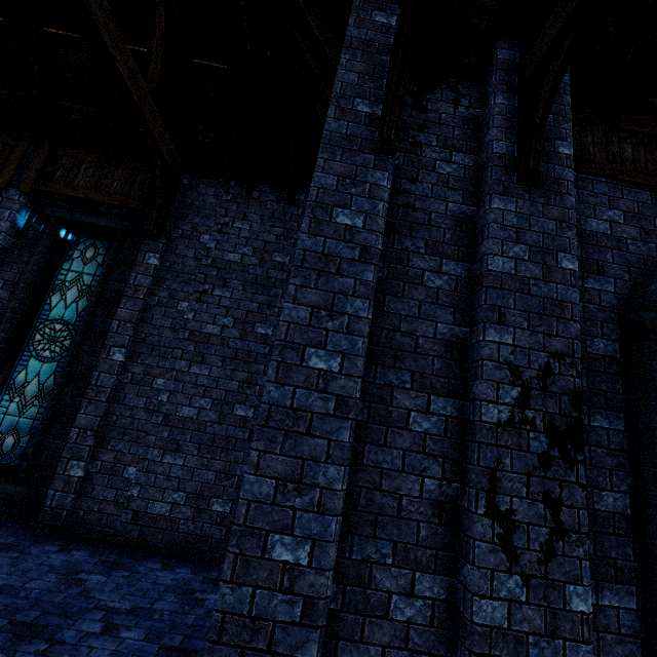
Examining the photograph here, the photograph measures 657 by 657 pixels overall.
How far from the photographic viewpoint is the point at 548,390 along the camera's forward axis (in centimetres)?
301

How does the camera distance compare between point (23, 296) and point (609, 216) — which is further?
point (23, 296)

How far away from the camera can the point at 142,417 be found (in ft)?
18.8

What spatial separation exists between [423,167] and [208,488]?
229 inches

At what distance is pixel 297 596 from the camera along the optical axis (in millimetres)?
2436

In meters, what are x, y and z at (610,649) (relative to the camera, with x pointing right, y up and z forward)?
(2.36, -2.68, 2.75)

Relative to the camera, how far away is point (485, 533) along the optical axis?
2.65 metres

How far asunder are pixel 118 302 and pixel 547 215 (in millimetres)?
7154

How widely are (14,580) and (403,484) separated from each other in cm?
477

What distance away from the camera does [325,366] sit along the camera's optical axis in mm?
2914

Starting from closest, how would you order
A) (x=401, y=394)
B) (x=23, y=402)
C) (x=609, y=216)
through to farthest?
(x=401, y=394), (x=609, y=216), (x=23, y=402)

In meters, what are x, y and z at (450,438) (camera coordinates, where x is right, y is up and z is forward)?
(1.15, -1.05, 3.11)

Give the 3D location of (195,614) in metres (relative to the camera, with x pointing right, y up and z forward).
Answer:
(-1.57, -3.38, 3.89)

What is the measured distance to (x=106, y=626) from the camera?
3.42 m

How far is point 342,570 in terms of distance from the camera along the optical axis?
9.04 feet

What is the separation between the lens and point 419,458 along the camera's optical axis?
3.04m

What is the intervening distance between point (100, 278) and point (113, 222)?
1242 mm

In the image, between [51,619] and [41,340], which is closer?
[51,619]

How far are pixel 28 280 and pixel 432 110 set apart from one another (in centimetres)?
769

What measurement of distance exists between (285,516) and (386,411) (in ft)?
4.12

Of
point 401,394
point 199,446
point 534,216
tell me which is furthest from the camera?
point 199,446

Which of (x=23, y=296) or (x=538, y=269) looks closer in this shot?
(x=538, y=269)

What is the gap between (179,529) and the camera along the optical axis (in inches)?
210
